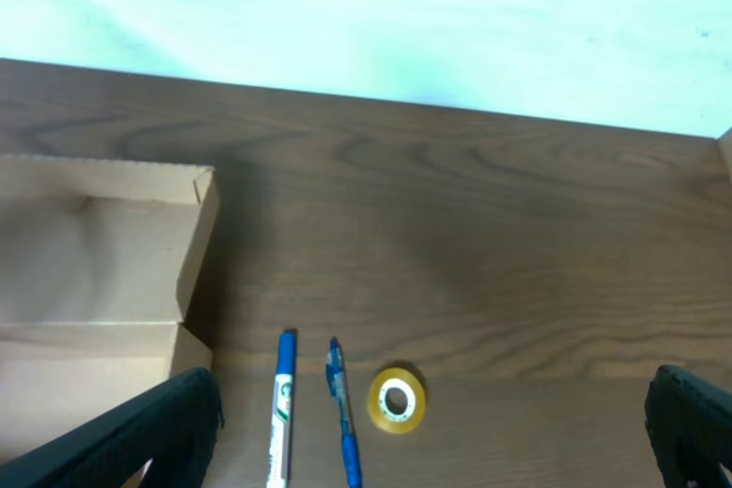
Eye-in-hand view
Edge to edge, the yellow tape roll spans 53 mm.
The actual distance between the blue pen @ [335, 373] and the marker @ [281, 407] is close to 56 mm.
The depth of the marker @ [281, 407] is 389 mm.
